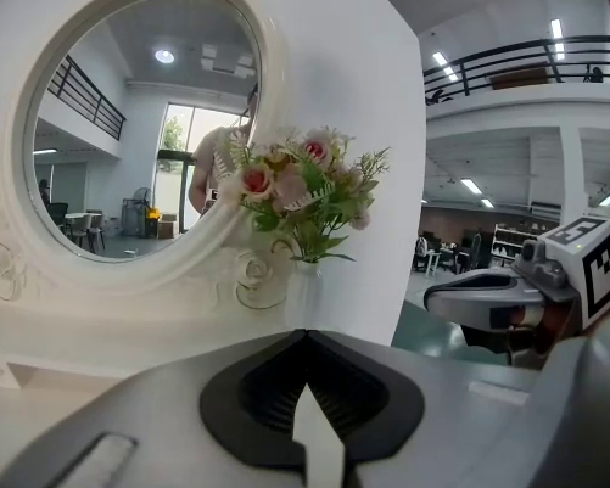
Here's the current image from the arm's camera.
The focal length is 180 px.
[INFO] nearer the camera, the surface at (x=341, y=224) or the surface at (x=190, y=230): the surface at (x=190, y=230)
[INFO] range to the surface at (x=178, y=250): 24 cm
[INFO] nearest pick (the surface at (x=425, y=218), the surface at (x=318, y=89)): the surface at (x=318, y=89)
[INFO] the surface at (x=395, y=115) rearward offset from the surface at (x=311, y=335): 39 cm
